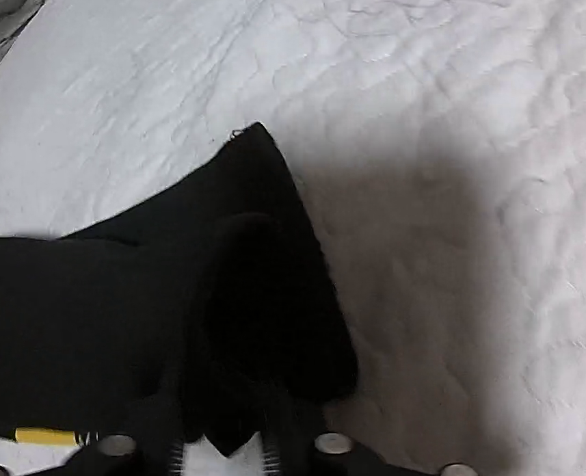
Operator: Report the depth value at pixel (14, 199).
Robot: 254mm
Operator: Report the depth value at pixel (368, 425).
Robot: 116mm
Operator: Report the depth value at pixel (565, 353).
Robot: 95mm
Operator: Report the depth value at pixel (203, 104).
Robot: 182mm
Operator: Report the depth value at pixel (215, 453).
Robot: 142mm
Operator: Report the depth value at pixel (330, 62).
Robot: 155mm
